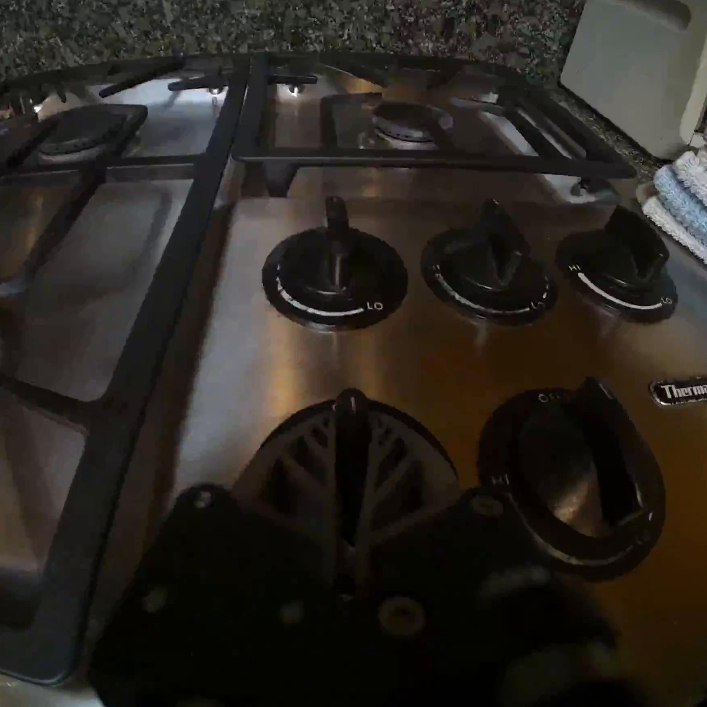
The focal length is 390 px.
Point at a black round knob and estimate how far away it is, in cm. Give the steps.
Pixel: (480, 269)
Edges: (449, 303), (529, 248)
Size in the image = sqrt((529 - 449)^2 + (303 - 248)^2) = 97 px
Actual size: about 4.1 cm
Distance = focal length * actual size / size in the image = 390 * 4.1 / 97 = 16.5 cm
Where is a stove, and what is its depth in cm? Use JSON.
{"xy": [123, 285], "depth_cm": 20.2}
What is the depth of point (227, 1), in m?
0.39
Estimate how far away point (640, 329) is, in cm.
17.3
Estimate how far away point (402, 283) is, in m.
0.18
